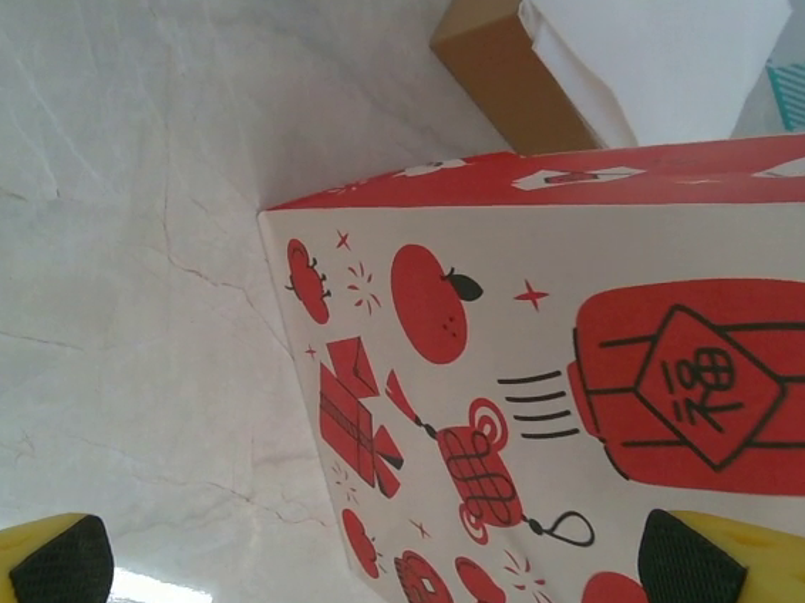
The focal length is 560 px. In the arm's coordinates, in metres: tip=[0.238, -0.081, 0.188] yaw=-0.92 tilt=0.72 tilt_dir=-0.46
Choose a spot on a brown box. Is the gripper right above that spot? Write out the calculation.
Brown box: at (481, 40)
Going straight down, the gripper lands at: (110, 367)
Error right in the picture ≈ 0.172 m
Error up in the picture ≈ 0.148 m
Picture right, in the arm's axes = (cos(yaw), sin(yaw)) = (cos(-0.92), sin(-0.92)) = (0.606, -0.796)
Picture up, in the arm's axes = (-sin(yaw), cos(yaw)) = (0.796, 0.606)
Move = error right × picture right + error up × picture up = 0.172 × (0.606, -0.796) + 0.148 × (0.796, 0.606) = (0.222, -0.047) m
New position = tip + move = (0.238, -0.081) + (0.222, -0.047) = (0.460, -0.128) m
Distance to move = √(0.222² + (-0.047)²) = 0.227 m
Lined up (within 0.02 m)? 0.227 ≥ 0.02, so no
